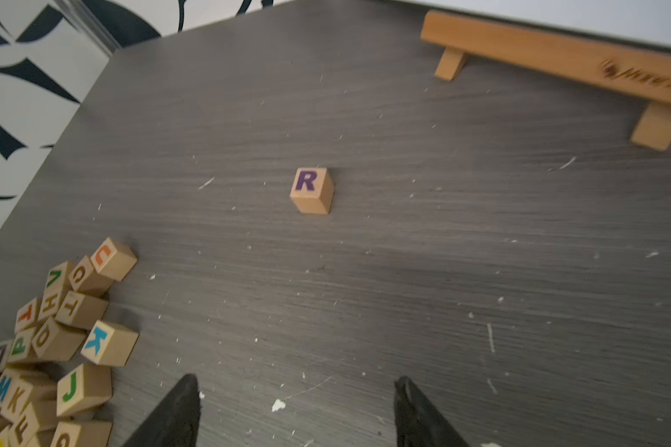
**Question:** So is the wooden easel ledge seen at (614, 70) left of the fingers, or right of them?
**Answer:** From what I can see, right.

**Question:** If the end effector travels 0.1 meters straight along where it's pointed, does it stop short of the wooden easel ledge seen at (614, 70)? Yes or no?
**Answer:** Yes

